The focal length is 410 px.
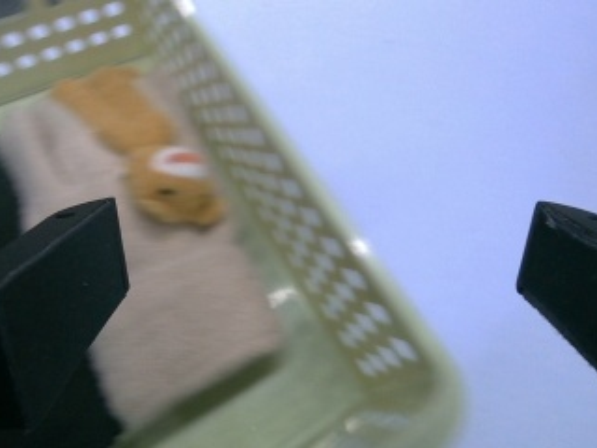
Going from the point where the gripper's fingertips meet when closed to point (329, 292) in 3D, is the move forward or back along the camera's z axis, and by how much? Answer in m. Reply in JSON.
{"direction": "forward", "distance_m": 0.073}

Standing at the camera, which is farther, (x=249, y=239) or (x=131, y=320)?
(x=249, y=239)

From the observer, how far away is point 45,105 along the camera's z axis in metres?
0.22

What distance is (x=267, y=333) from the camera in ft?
0.61

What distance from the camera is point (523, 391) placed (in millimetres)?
207

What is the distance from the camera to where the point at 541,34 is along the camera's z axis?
1.093 ft

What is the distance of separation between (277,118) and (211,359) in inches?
6.32

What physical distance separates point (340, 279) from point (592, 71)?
298mm

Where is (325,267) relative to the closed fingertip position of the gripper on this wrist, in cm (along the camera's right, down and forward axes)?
(0.2, 1.7, 6.5)

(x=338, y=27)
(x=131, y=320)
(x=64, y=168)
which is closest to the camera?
(x=131, y=320)

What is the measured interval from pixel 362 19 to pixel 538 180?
0.18 meters

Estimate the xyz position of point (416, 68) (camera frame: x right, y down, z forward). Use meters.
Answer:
(0.089, -0.117, 0.304)

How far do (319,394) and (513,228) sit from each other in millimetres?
156

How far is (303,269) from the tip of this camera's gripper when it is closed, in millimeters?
90

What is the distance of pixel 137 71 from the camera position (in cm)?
24.5

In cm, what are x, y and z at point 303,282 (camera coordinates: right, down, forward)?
(0.2, 3.0, 20.7)

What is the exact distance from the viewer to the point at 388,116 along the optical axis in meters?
0.28

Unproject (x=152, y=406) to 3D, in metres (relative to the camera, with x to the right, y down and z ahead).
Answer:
(-0.062, 0.078, 0.171)

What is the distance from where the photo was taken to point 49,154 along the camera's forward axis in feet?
0.66

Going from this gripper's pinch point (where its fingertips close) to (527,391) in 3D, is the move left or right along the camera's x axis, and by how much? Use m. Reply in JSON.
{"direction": "right", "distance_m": 0.108}

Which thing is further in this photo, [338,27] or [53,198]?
[338,27]

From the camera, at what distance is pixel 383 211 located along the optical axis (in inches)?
9.65

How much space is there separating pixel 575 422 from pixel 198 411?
186 mm

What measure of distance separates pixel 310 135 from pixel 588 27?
0.27m

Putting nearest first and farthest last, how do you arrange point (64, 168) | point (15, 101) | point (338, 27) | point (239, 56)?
point (64, 168) < point (15, 101) < point (239, 56) < point (338, 27)

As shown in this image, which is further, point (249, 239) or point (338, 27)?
point (338, 27)

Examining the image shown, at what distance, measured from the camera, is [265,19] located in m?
0.31
